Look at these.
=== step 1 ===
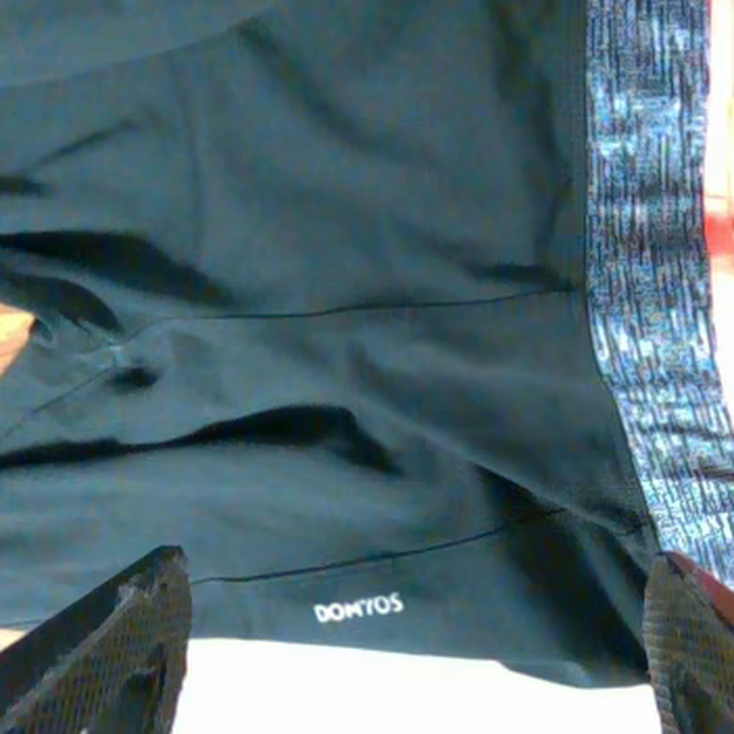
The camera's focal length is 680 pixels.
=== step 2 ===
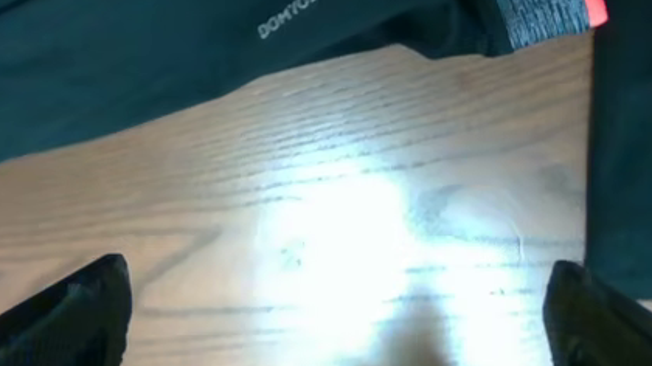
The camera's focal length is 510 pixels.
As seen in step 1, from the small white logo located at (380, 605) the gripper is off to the right.
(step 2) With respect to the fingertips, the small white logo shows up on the left side of the frame.
